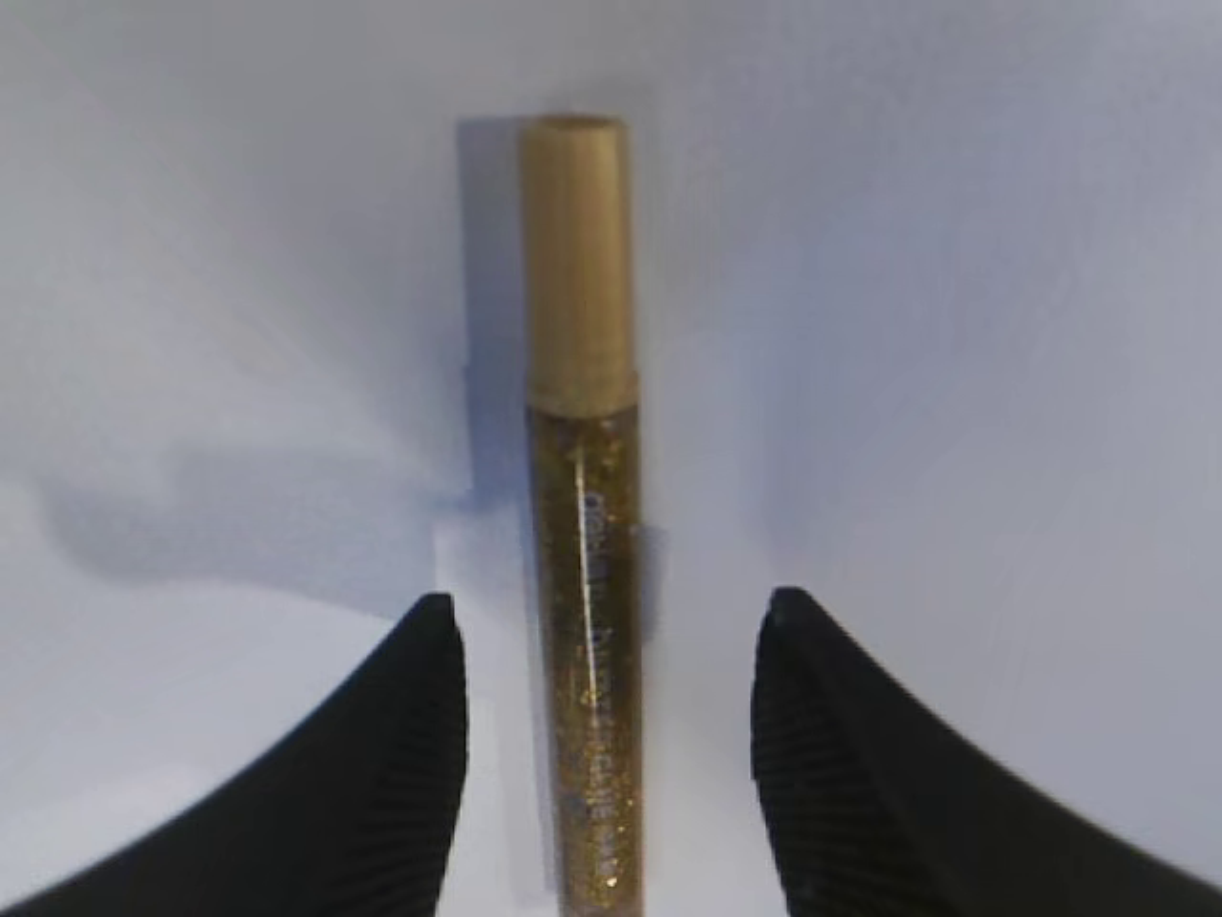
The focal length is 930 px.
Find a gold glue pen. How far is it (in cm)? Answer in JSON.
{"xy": [569, 153], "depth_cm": 10.1}
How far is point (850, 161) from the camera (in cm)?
11.2
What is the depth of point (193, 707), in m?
0.138
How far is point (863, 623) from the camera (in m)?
0.144
